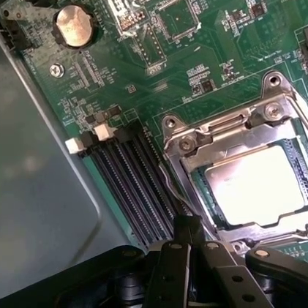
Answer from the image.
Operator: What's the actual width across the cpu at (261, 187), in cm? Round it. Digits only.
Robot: 4
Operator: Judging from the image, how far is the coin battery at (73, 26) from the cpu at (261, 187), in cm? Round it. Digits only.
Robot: 13
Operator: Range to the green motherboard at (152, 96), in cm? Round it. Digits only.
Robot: 15
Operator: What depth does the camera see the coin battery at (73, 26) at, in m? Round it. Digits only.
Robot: 0.14
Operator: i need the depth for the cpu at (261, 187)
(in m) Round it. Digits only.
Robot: 0.15
